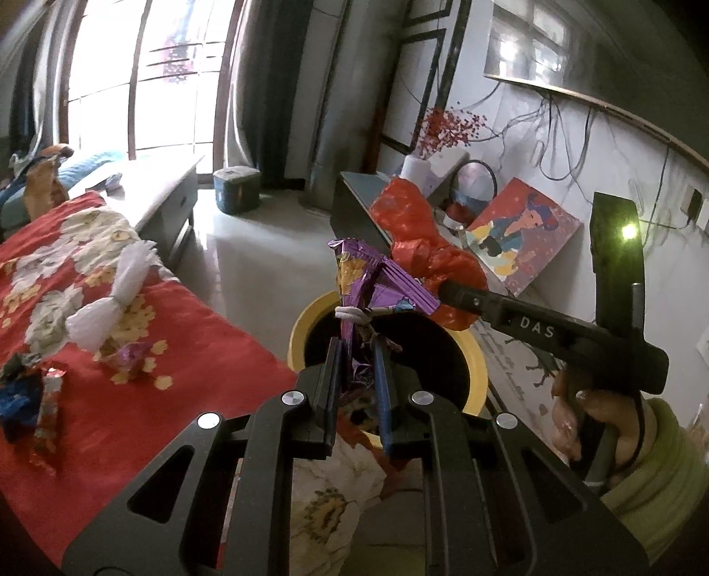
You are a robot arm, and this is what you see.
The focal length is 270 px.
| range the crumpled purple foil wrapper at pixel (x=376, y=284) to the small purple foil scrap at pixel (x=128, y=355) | 196 millimetres |
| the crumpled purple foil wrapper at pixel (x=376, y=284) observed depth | 128 millimetres |
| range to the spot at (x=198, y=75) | 1376 millimetres |
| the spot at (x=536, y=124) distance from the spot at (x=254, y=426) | 996 millimetres |
